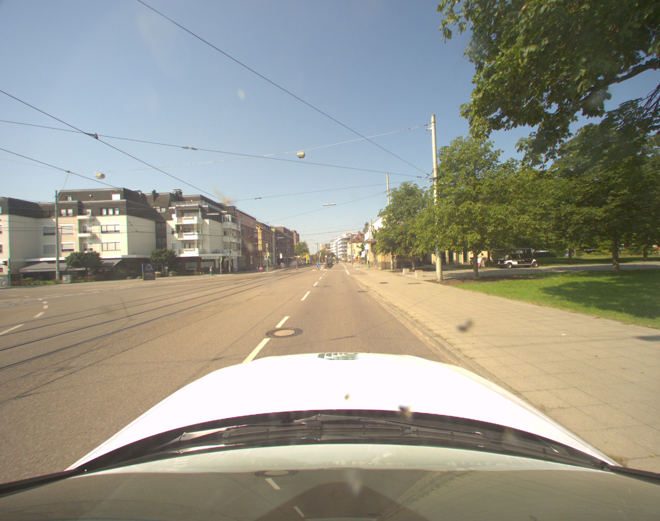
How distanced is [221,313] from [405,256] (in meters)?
24.4

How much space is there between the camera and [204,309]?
360 inches

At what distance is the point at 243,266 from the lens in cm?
5943

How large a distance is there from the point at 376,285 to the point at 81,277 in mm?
48674

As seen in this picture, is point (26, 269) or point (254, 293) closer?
point (254, 293)

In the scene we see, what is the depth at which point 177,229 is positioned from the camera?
44.2m

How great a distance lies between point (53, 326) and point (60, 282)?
3854 centimetres

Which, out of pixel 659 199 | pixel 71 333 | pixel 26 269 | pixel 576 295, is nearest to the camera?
pixel 71 333

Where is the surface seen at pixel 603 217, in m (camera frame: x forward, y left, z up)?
(14.72, -16.05, 2.47)

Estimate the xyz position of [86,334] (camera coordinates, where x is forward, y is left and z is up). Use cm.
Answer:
(632, 635, -190)

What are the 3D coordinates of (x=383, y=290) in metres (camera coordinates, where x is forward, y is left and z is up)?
(11.90, -2.36, -1.51)

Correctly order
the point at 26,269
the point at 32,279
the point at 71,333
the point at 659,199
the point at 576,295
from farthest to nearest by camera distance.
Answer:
the point at 26,269 > the point at 32,279 > the point at 659,199 > the point at 576,295 > the point at 71,333

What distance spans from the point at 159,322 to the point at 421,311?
298 inches

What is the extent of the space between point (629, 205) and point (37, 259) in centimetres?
6691

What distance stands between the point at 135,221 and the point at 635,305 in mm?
53658

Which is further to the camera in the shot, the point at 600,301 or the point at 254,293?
the point at 254,293

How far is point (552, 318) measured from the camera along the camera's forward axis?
5122 millimetres

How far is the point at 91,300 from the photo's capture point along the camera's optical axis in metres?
13.3

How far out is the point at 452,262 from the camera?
33.7 m

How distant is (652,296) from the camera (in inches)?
263

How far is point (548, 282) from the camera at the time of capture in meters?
10.7

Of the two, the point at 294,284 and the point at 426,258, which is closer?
the point at 294,284

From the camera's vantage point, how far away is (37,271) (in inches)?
1420
